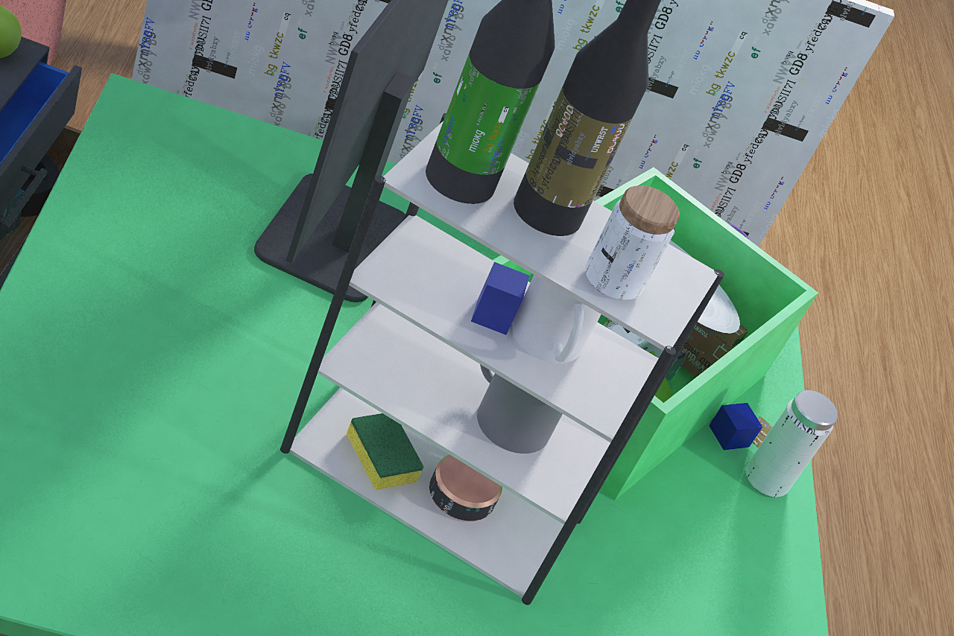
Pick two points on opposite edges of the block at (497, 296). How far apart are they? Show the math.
True size ≈ 4.3 cm
Opposite edges: (481, 291), (519, 305)
Size in the image = sqrt((519 - 481)^2 + (305 - 291)^2) = 40 px
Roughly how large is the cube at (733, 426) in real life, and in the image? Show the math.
True size ≈ 6.1 cm
Opposite edges: (716, 437), (754, 414)
Size in the image = sqrt((754 - 716)^2 + (437 - 414)^2) = 44 px
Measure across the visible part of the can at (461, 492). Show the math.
True size ≈ 8.3 cm
Opposite edges: (433, 475), (492, 511)
Size in the image = sqrt((492 - 433)^2 + (511 - 475)^2) = 69 px
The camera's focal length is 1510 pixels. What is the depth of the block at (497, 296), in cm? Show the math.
Distance from the camera = focal length * true size / size in the image = 1510 * 4.3 / 40 = 162.3 cm
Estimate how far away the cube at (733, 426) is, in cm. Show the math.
Distance from the camera = focal length * true size / size in the image = 1510 * 6.1 / 44 = 209.3 cm
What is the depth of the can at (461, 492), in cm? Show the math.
Distance from the camera = focal length * true size / size in the image = 1510 * 8.3 / 69 = 181.6 cm
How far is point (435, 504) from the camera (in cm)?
182.6
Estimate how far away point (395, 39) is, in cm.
183.0
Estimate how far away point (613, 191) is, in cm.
211.7
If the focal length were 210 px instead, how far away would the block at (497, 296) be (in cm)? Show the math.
Distance from the camera = focal length * true size / size in the image = 210 * 4.3 / 40 = 22.6 cm
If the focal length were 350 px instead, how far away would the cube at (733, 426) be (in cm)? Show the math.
Distance from the camera = focal length * true size / size in the image = 350 * 6.1 / 44 = 48.5 cm
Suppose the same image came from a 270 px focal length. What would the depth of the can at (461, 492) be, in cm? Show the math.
Distance from the camera = focal length * true size / size in the image = 270 * 8.3 / 69 = 32.5 cm
